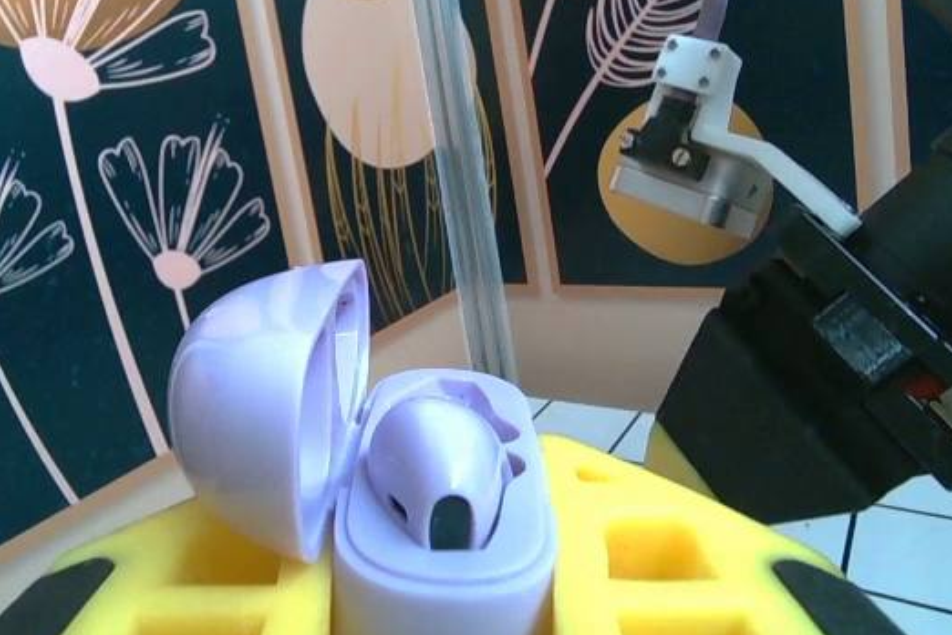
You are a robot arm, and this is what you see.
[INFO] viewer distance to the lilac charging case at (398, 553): 6.2 centimeters
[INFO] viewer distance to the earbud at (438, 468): 6.6 centimeters
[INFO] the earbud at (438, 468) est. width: 1.4 centimeters
